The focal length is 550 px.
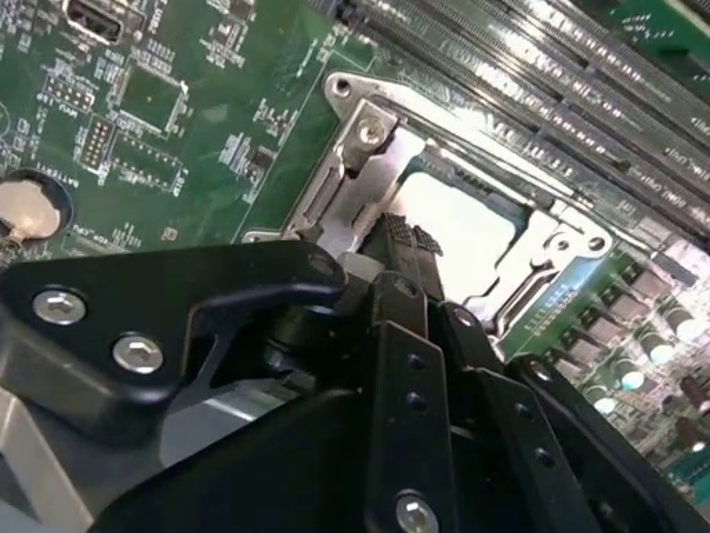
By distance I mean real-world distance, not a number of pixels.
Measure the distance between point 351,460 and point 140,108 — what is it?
12.7 centimetres

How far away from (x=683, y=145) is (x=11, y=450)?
0.572 feet

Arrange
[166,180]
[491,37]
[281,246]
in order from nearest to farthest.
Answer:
[281,246], [491,37], [166,180]

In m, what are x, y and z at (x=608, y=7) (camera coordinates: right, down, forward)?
(0.059, -0.061, 0.128)

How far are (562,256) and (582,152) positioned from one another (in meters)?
0.033

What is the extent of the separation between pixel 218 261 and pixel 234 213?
8.0 cm

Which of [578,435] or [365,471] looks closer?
[365,471]

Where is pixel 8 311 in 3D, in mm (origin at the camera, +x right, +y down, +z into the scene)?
(-42, 5, 66)

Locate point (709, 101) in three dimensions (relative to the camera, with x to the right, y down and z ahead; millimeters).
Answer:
(96, -45, 147)

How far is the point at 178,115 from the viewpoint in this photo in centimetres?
15.8

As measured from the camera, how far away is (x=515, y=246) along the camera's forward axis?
6.66 inches

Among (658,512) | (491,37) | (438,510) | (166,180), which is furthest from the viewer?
(166,180)

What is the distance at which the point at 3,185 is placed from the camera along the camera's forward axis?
163 mm

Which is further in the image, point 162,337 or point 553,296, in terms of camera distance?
point 553,296

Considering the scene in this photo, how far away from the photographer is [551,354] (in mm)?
195

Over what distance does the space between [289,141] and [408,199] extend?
0.038 meters

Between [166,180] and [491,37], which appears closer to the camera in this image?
[491,37]

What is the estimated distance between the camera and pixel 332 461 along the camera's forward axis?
0.240 feet

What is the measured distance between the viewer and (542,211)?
16.5 centimetres

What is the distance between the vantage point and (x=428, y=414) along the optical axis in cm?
8.1

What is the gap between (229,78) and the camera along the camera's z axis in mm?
153

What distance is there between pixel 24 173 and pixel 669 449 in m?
0.257

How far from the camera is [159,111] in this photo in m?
0.158
